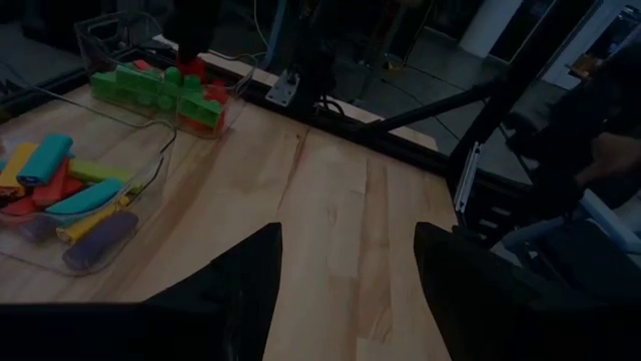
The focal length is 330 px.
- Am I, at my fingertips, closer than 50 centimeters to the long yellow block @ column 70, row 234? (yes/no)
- yes
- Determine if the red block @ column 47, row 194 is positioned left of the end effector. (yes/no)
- yes
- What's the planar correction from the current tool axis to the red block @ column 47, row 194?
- left: 0.308 meters, then down: 0.073 meters
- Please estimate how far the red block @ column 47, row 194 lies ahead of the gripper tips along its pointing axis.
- 0.224 meters
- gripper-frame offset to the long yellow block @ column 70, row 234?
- left: 0.276 meters, then down: 0.109 meters, then forward: 0.201 meters
